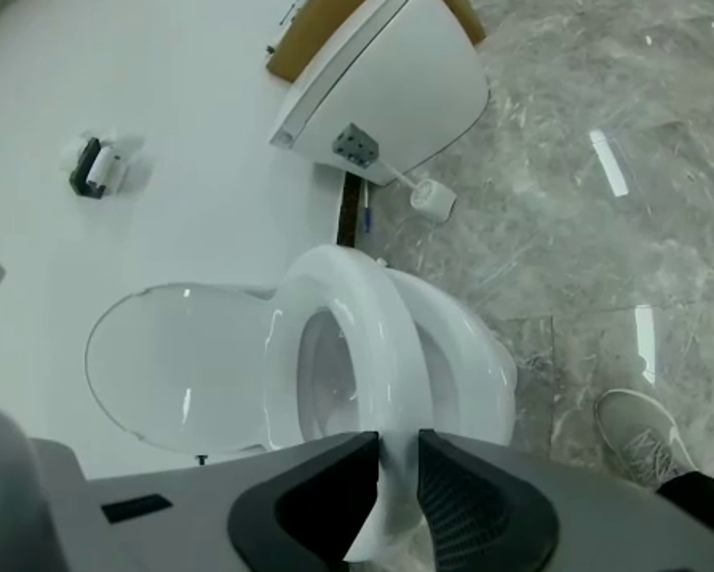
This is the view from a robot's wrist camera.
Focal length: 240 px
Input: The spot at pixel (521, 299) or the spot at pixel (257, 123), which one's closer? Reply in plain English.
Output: The nearer to the camera, of the spot at pixel (257, 123) and the spot at pixel (521, 299), is the spot at pixel (521, 299).
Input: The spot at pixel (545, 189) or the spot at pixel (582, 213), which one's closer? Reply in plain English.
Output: The nearer to the camera, of the spot at pixel (582, 213) and the spot at pixel (545, 189), is the spot at pixel (582, 213).
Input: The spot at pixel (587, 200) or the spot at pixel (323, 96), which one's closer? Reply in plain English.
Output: The nearer to the camera, of the spot at pixel (323, 96) and the spot at pixel (587, 200), is the spot at pixel (587, 200).
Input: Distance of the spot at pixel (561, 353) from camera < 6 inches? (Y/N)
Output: N
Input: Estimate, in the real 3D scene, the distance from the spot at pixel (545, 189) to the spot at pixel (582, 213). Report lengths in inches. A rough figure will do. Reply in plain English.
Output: distance from the spot at pixel (545, 189) to the spot at pixel (582, 213) is roughly 4 inches
